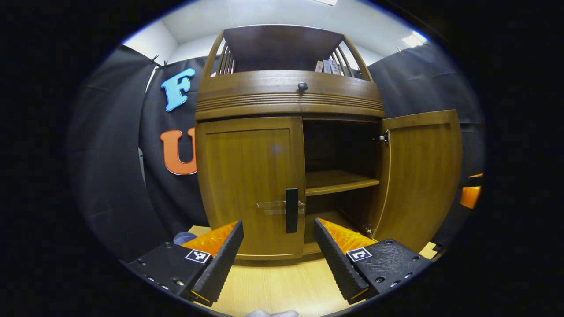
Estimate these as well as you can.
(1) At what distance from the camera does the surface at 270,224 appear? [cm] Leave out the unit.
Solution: 34.0
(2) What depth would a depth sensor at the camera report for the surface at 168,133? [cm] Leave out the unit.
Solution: 62.1
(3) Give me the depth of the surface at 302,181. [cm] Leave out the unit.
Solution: 32.9
